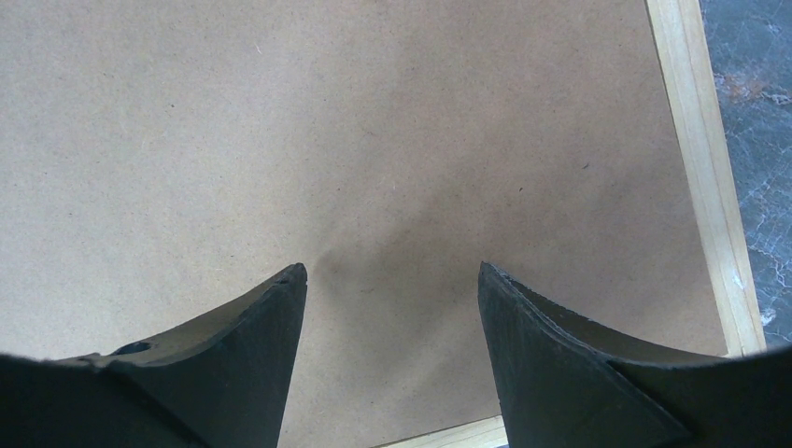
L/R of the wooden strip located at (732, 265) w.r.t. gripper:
Right
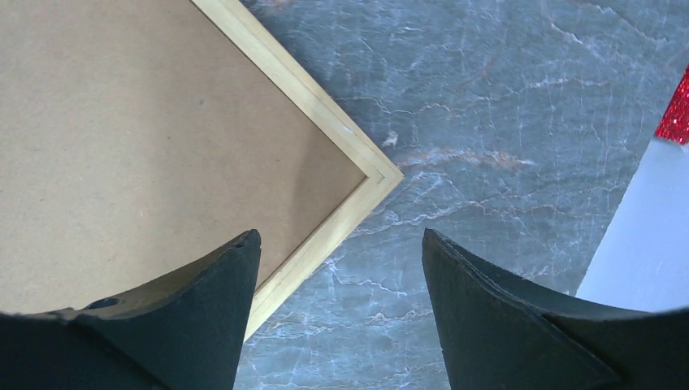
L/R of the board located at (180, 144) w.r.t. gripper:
Left
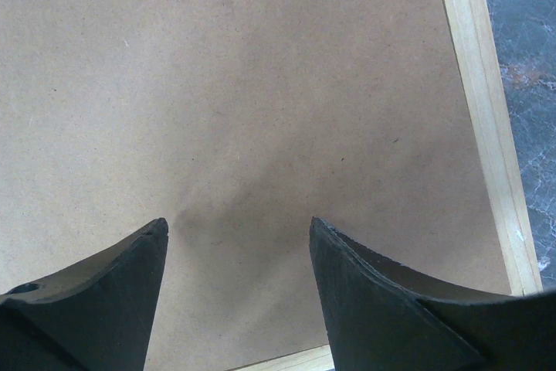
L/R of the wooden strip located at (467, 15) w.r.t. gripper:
Right
